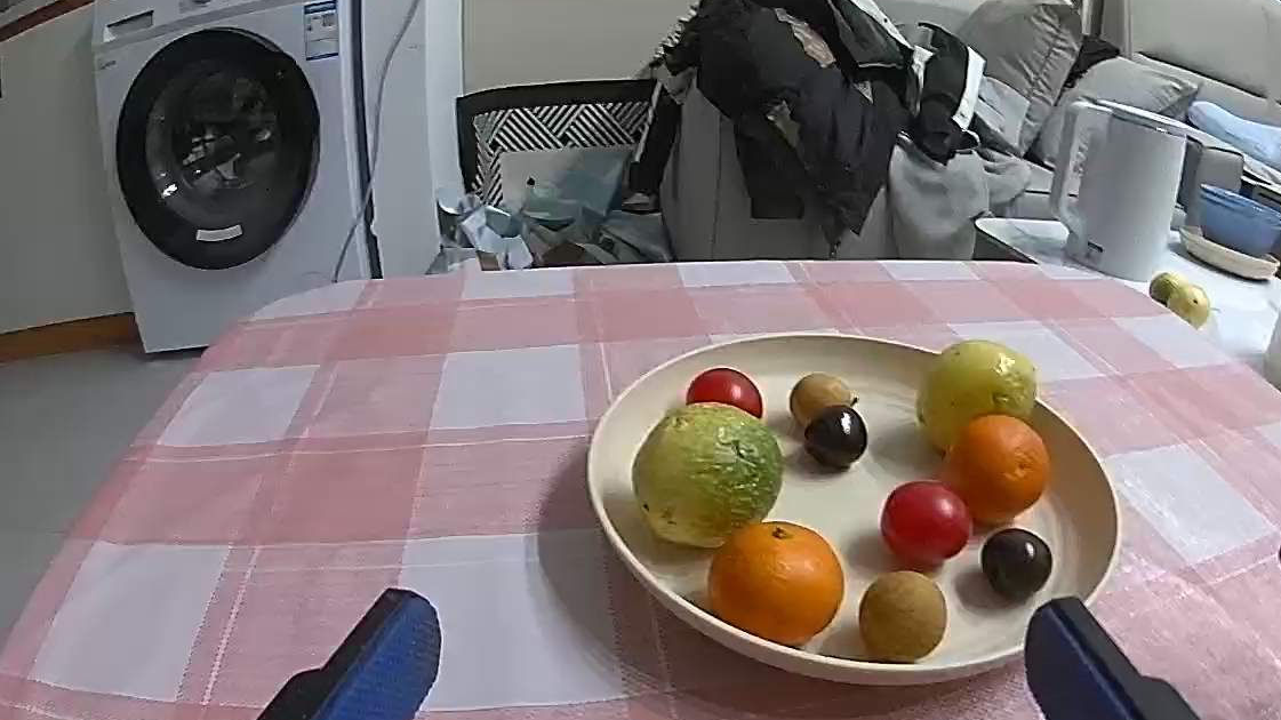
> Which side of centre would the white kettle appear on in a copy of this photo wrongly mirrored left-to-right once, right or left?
left
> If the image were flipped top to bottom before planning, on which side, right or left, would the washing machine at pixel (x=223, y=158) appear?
left
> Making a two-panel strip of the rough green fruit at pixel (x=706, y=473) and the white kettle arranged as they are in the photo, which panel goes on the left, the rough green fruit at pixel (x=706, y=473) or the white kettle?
the rough green fruit
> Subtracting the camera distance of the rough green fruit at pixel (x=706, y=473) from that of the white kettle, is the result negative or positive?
positive
